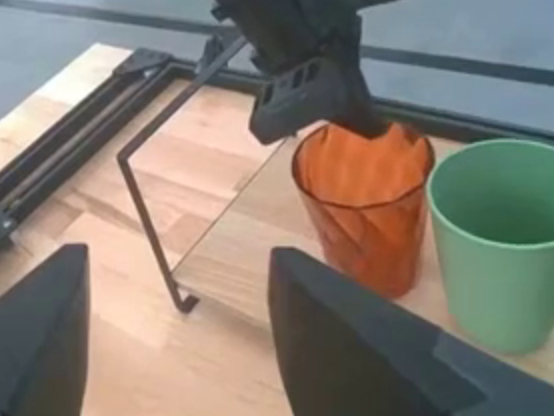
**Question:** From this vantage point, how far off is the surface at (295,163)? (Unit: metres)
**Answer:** 0.452 m.

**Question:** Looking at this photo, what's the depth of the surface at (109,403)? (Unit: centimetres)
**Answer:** 52.0 cm.

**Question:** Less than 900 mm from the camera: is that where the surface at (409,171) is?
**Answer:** Yes.

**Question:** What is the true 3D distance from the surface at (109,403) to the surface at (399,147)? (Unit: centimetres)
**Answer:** 29.9 cm.

